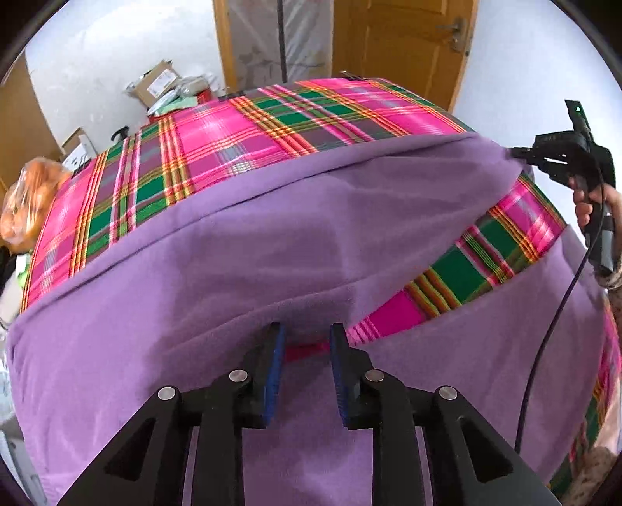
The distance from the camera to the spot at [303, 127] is 25.9 cm.
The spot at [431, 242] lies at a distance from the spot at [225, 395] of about 16.7 cm.
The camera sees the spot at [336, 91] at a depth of 33.9 cm.
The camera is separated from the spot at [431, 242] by 16.5 cm.
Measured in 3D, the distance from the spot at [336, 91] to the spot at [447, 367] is 43.2 cm.
